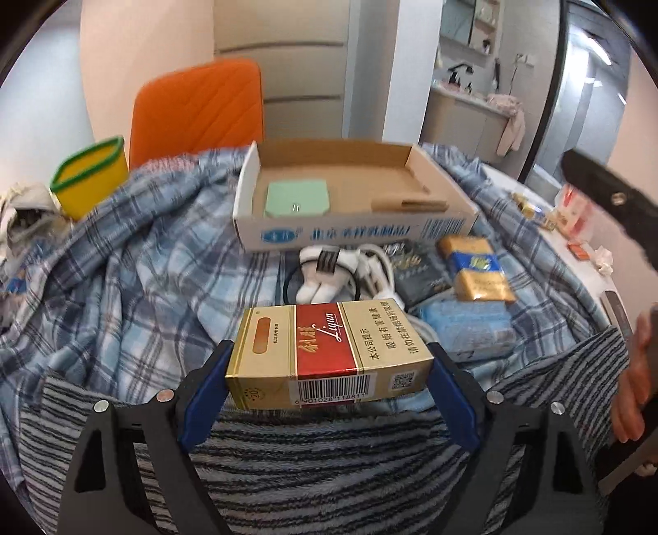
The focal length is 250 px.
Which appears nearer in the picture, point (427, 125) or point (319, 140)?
point (319, 140)

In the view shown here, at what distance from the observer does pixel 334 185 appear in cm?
30.7

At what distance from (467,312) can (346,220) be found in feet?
0.40

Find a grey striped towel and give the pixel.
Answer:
[309, 452]

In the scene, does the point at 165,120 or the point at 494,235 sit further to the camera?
the point at 165,120

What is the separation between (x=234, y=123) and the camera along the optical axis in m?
0.42

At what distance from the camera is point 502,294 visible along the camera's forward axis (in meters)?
0.18

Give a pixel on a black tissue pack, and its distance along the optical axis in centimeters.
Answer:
[415, 268], 19.4 centimeters

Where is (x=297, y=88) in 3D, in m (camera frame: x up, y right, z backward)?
(0.726, -0.117, -0.788)

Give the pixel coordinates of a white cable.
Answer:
(329, 271)

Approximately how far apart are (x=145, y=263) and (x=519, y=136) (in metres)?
2.00

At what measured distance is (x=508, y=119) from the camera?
1.12 metres

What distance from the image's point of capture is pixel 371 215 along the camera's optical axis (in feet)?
0.68

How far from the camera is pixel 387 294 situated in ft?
0.57

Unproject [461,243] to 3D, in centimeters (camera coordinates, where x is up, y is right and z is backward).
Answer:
(3.1, 13.3, -22.5)

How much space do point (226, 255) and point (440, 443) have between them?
0.22 m

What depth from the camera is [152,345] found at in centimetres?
15.5

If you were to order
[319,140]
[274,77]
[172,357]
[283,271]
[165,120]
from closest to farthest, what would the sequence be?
[172,357] < [283,271] < [319,140] < [165,120] < [274,77]

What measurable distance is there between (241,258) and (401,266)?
13.8 centimetres

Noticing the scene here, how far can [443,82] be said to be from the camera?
124.7 cm

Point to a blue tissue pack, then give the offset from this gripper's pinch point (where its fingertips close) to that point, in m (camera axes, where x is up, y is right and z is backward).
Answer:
(469, 324), offset (0.000, 0.100, -0.025)

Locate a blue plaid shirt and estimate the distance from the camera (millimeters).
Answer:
(144, 268), 179 millimeters
